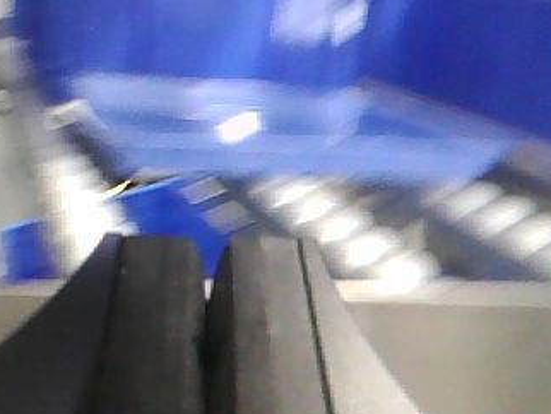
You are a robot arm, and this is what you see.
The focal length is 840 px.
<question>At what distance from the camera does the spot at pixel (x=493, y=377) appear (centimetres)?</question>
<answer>39.8</answer>
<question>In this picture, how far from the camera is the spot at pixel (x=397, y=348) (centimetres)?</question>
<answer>38.1</answer>
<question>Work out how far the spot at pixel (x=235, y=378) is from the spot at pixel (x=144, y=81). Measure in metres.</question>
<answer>0.755</answer>
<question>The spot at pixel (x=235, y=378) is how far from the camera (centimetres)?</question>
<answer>8.9</answer>
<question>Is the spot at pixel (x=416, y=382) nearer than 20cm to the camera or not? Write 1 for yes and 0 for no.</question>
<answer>0</answer>
